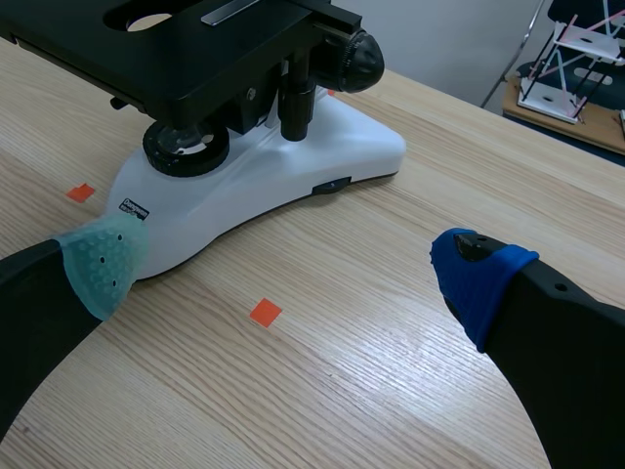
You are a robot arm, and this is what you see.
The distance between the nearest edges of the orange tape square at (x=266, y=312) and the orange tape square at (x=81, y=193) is 20 cm.
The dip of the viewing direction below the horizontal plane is 55°.
